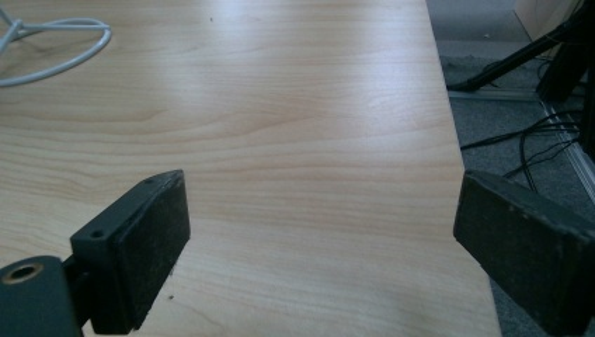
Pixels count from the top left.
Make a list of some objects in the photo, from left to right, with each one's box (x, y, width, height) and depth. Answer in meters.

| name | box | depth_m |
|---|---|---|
| white cable | [0, 18, 111, 69] | 0.356 |
| black metal leg | [448, 0, 147, 98] | 1.068 |
| black cable | [460, 110, 122, 40] | 1.072 |
| black cable | [519, 122, 59, 70] | 1.048 |
| black metal leg | [580, 49, 15, 110] | 0.948 |

